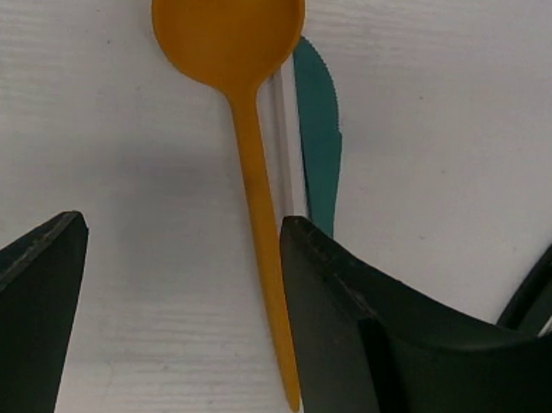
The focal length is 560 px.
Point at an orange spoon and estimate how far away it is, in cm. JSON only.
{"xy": [232, 10], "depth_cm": 14.7}
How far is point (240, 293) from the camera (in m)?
0.19
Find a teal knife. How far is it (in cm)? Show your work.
Position in the image: (318, 132)
Edges: (301, 139), (340, 135)
Span in pixels = √((340 − 301)² + (139 − 135)²) = 39 px
True span ≈ 1.3 cm
Depth = focal length × true span ÷ span in pixels = 560 × 1.3 ÷ 39 = 18.7 cm
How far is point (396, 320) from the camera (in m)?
0.08
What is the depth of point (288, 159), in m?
0.18
